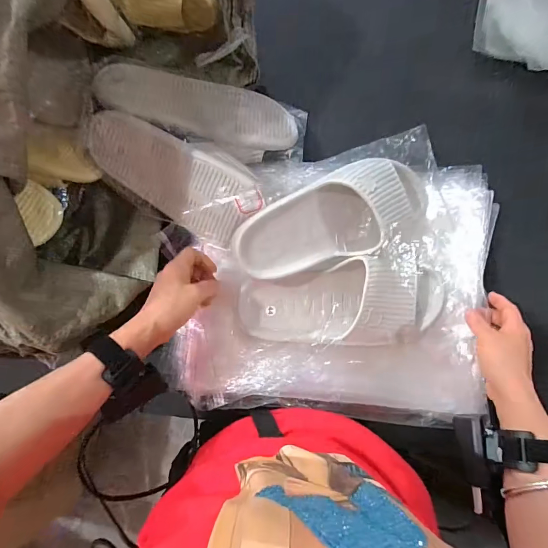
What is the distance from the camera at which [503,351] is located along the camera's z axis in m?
0.395

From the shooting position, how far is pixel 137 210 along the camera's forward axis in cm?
51.0

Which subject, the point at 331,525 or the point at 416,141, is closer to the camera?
the point at 331,525

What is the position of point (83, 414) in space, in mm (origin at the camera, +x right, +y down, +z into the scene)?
(-171, 127, 321)

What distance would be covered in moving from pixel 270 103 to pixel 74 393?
44.7 centimetres

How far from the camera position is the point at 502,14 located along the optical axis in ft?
1.913

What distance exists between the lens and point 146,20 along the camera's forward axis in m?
0.526

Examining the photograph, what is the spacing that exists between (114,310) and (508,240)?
0.603m

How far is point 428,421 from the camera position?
454 millimetres

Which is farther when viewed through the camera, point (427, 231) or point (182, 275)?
point (427, 231)

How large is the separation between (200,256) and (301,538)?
32.1 cm

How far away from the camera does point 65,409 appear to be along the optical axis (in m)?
0.304

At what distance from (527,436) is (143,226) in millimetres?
506

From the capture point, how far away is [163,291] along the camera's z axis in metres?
0.397

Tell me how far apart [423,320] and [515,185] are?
0.939ft

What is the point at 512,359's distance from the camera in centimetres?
38.9

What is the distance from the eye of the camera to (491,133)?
603 mm

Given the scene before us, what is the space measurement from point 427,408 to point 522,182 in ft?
1.260

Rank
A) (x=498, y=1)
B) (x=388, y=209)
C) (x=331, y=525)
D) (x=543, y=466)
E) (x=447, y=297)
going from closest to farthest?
(x=331, y=525), (x=543, y=466), (x=388, y=209), (x=447, y=297), (x=498, y=1)

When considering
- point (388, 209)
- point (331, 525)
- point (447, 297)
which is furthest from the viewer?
point (447, 297)

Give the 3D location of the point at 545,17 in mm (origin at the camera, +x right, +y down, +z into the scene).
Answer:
(389, -366, 560)

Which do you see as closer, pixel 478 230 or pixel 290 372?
pixel 290 372

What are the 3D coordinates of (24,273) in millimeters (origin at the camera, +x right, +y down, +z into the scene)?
(-293, 0, 429)
